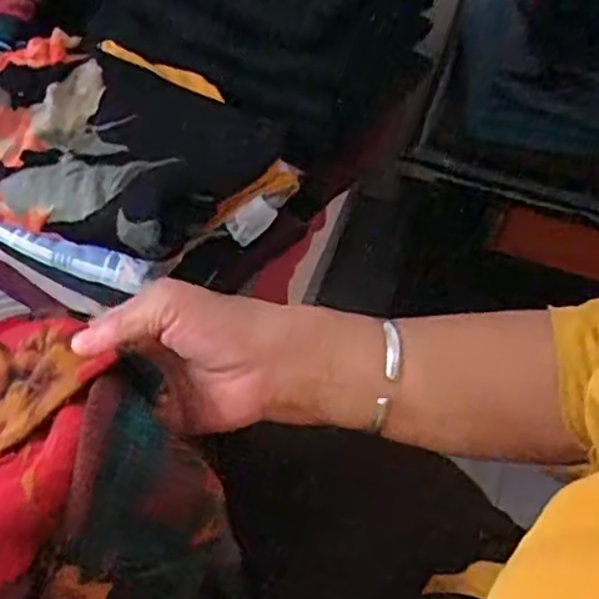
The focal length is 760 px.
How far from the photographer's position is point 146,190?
50.3 cm

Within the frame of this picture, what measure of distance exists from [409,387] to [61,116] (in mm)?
336

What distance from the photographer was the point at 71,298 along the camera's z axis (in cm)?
54.5

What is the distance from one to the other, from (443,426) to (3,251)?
1.139 ft

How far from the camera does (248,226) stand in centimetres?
55.0

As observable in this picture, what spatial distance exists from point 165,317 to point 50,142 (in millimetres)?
238

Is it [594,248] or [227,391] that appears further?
[594,248]

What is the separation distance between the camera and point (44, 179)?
20.20 inches

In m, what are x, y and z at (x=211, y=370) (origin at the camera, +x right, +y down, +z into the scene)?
(-0.046, 0.037, 0.392)

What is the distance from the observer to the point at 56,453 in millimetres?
337

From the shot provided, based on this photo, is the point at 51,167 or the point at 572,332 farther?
the point at 51,167

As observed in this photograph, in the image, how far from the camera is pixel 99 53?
599mm

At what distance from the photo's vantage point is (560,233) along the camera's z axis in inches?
32.87

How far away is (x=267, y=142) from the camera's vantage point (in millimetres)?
1002

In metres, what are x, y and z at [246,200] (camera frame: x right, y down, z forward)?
(-0.040, -0.073, 0.561)

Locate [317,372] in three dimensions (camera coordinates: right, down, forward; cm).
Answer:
(0.9, 3.8, 39.6)

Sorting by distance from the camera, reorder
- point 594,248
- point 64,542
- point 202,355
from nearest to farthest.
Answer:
point 64,542, point 202,355, point 594,248

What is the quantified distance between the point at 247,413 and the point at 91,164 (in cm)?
23.9

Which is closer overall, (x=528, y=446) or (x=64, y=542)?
(x=64, y=542)

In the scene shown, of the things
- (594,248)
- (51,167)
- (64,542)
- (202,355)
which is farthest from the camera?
(594,248)

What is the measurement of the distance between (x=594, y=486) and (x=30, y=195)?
1.285 feet

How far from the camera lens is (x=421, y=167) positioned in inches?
32.37

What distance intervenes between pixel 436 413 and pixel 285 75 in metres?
0.623
